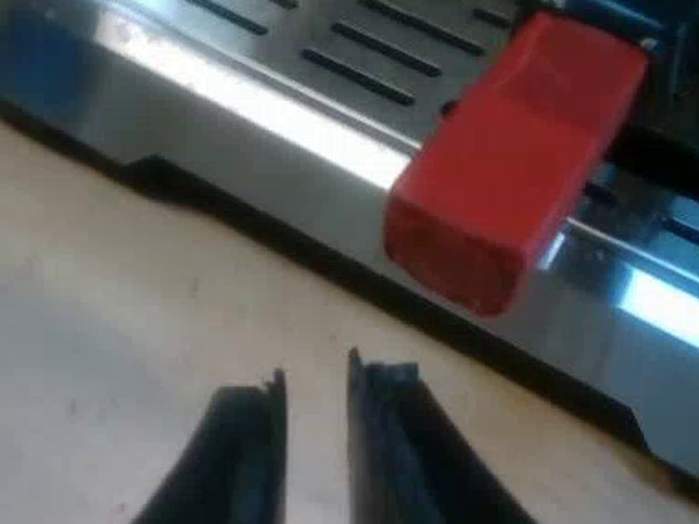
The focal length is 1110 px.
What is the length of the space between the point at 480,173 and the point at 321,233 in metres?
0.15

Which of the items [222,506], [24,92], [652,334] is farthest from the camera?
[24,92]

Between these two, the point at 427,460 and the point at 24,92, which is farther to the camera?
the point at 24,92

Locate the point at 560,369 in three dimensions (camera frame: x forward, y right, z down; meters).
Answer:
(0.289, 0.054, 0.027)

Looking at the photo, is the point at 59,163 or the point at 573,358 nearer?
the point at 573,358

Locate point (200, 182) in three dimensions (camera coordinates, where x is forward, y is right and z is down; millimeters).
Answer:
(353, -47, -25)

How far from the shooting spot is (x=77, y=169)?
35.4 cm

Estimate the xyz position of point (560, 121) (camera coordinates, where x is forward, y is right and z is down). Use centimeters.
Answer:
(16.2, 3.0, -2.0)

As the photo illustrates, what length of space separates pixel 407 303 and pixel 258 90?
0.08m

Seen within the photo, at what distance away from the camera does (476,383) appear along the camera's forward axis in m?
0.32

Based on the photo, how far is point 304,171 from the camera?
298 millimetres

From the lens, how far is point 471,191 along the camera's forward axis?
151 millimetres

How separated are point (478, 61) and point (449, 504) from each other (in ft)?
0.82

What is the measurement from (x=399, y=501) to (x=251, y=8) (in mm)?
257

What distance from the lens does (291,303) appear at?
0.33m

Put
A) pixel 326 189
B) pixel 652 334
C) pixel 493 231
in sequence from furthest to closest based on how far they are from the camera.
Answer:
pixel 326 189 > pixel 652 334 > pixel 493 231

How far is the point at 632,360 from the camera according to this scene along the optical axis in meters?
0.27

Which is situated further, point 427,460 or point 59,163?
point 59,163

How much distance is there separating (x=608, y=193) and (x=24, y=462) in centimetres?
16.5

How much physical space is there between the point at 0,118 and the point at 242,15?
9.7 centimetres

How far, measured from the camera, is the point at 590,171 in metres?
0.16

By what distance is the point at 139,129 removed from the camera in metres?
0.32

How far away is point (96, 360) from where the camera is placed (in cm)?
30.7
